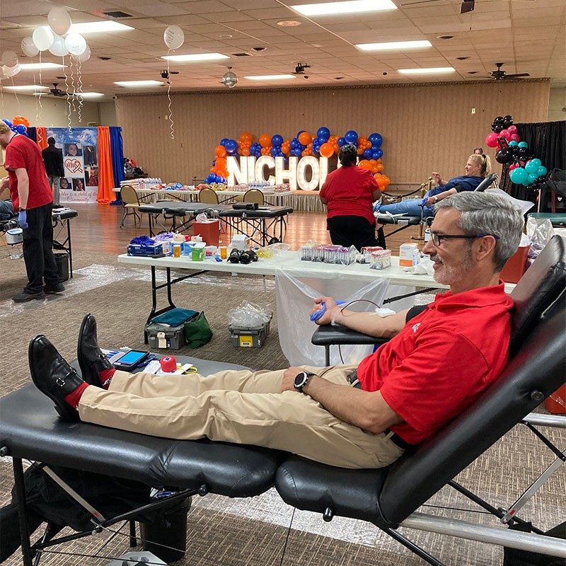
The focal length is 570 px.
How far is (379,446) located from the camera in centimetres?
137

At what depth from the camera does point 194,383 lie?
173 cm

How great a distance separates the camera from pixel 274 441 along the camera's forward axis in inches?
56.4

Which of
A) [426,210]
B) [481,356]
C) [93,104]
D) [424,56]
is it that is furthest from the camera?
[93,104]

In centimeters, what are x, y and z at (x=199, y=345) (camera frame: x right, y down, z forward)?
(-56, 42, 380)

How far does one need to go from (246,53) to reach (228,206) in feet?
9.96

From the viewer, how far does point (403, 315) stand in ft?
6.88

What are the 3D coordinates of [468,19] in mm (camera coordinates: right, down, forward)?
(2084, -2969, 6391)

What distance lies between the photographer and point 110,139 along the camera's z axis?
1421cm

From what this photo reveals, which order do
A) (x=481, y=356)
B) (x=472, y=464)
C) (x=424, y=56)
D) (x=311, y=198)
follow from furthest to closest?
(x=311, y=198)
(x=424, y=56)
(x=472, y=464)
(x=481, y=356)

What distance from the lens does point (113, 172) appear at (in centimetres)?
1436

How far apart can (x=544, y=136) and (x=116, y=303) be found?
7.29 m

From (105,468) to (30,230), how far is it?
13.6 ft

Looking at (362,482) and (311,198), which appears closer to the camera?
(362,482)

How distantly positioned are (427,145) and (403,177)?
90 centimetres

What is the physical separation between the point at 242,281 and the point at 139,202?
415 cm

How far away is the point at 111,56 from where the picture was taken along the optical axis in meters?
9.19

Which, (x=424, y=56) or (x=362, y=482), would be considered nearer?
(x=362, y=482)

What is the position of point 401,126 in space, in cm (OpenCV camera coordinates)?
(276, -365, 1321)

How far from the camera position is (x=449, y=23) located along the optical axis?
6633mm

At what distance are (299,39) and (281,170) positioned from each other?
20.2 ft

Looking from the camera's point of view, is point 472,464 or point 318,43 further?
point 318,43

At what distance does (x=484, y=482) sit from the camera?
2240 millimetres
